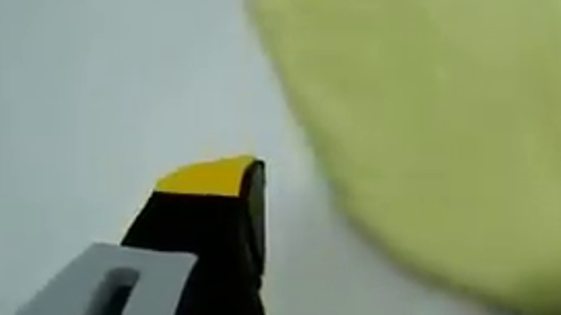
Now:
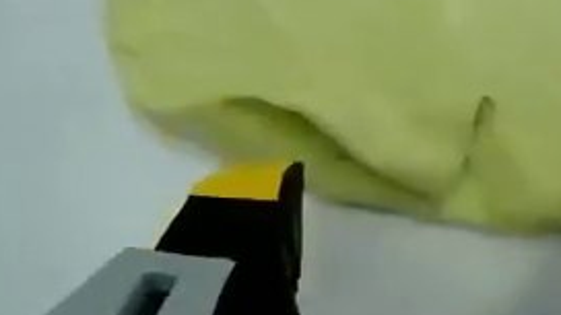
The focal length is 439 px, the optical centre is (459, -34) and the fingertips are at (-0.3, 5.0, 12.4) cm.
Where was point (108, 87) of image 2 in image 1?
[249, 58]
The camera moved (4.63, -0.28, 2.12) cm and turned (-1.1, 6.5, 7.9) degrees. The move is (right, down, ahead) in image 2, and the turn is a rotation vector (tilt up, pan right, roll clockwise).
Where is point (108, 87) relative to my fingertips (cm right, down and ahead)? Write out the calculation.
In image 1: (249, 58)
Lens distortion: too large to triangulate
Estimated depth ~ 13.6 cm
Right of the camera ~ -14.9 cm
Down from the camera ~ 5.1 cm
Offset = (right, down, depth) - fingertips = (-14.9, 5.1, 13.6) - (-0.3, 5.0, 12.4) = (-14.6, 0.1, 1.2) cm
Between the fingers? no
